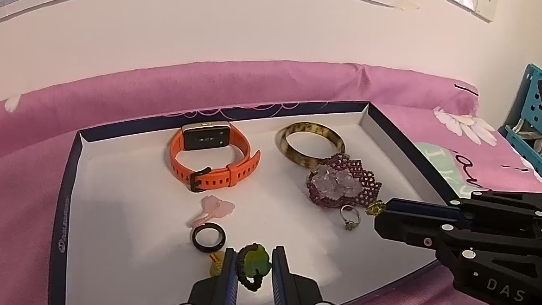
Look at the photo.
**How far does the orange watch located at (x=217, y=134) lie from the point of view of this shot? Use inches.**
9.4 inches from the camera.

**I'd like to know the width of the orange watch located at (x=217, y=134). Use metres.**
0.067 metres wide.

